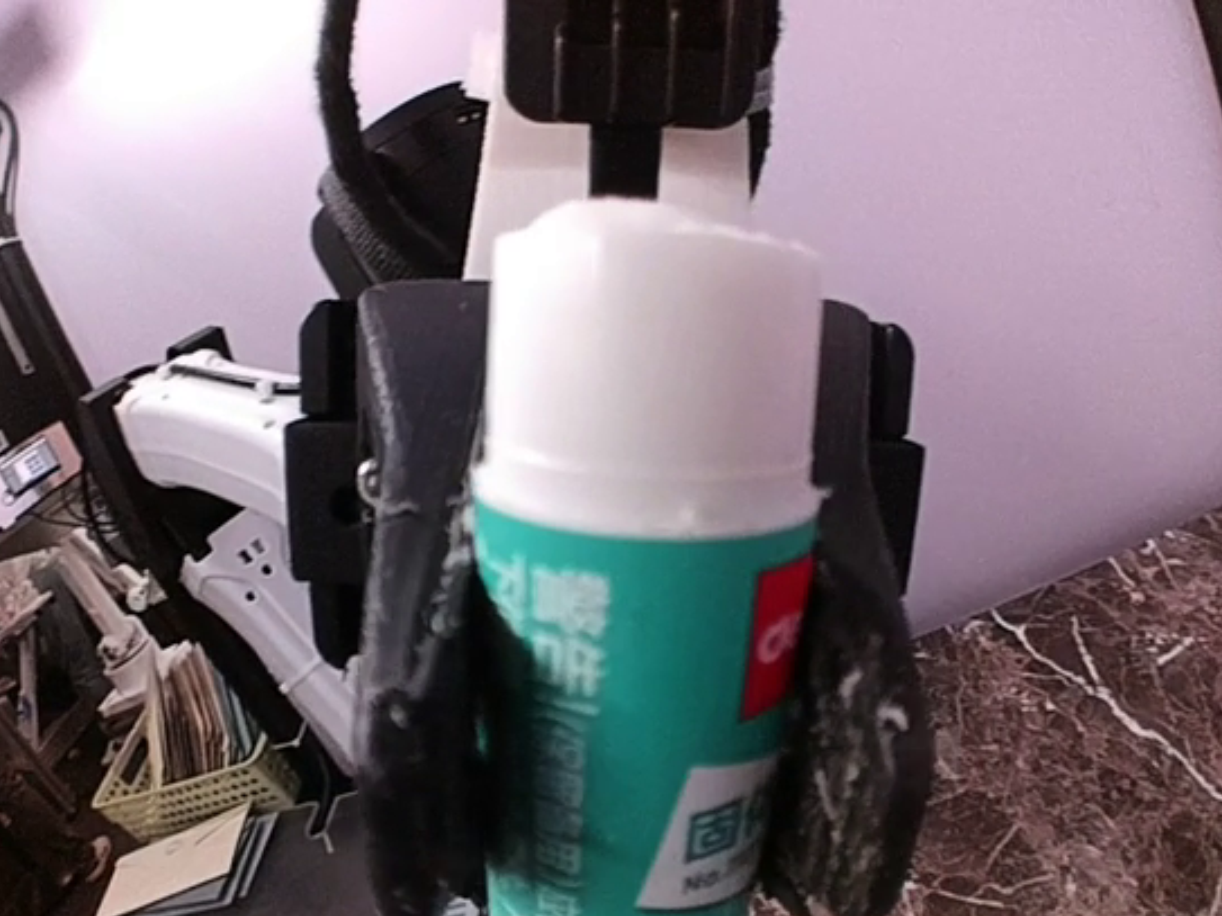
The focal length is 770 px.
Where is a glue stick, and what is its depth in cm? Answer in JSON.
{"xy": [644, 500], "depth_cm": 4.2}
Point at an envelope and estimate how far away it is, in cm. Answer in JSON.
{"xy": [194, 856], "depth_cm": 66.5}
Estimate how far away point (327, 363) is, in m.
0.117
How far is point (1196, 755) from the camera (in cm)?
37.0
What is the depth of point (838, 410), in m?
0.073
